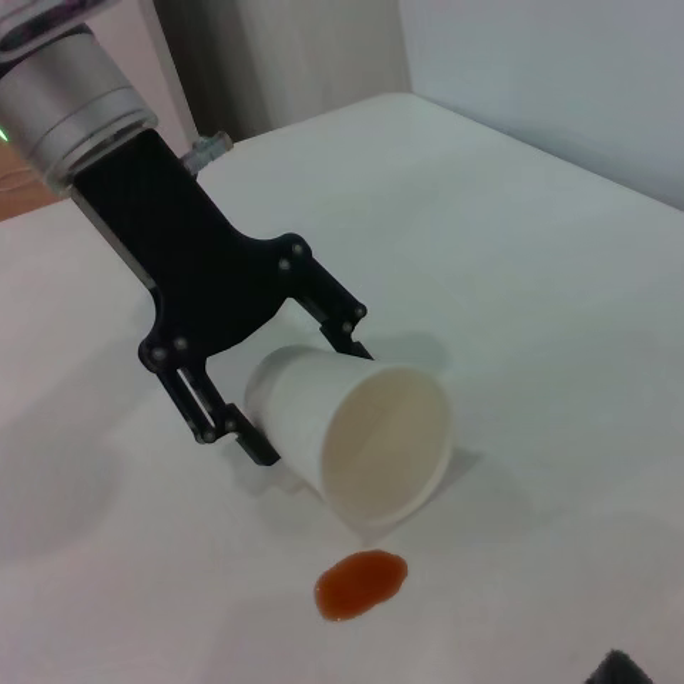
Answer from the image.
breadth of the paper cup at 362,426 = 6.4cm
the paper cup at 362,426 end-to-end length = 9.4cm
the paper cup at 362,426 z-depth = 37.4cm
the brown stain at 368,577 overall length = 3.9cm
